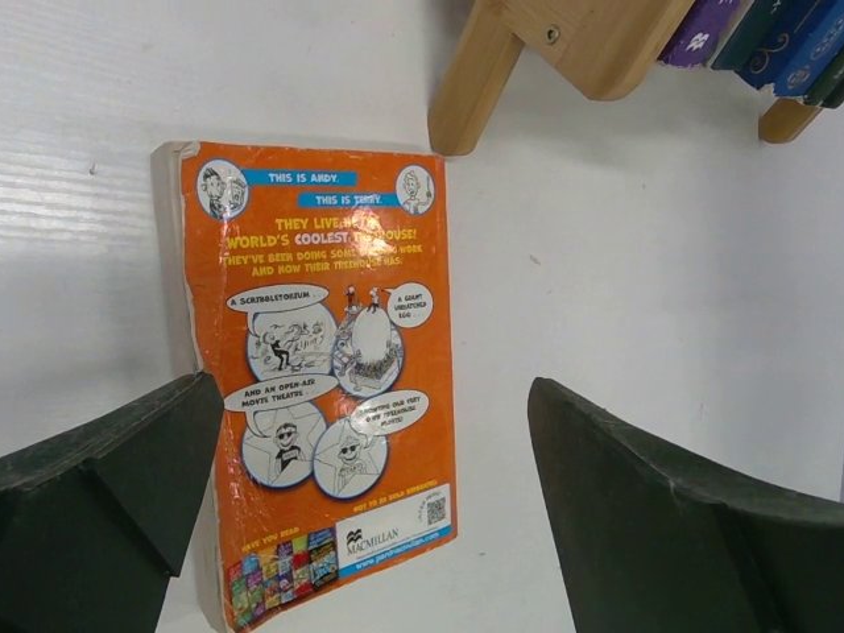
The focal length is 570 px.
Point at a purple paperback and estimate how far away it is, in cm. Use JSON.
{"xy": [691, 46], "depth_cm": 20.6}
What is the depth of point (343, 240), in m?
0.25
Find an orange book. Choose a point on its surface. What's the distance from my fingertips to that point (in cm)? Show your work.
Where the fingertips would meet: at (371, 386), depth ≈ 14.9 cm
Orange book: at (306, 236), depth ≈ 23.6 cm
Forward = object depth − fingertip depth = 23.6 − 14.9 = 8.7 cm
Right of the fingertips ≈ -3.0 cm
Down from the fingertips ≈ -5.2 cm
Total distance = √(forward² + right² + down²) = √(8.7² + (-3.0)² + (-5.2)²) = 10.6 cm
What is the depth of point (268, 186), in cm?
22.6
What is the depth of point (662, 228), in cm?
41.1
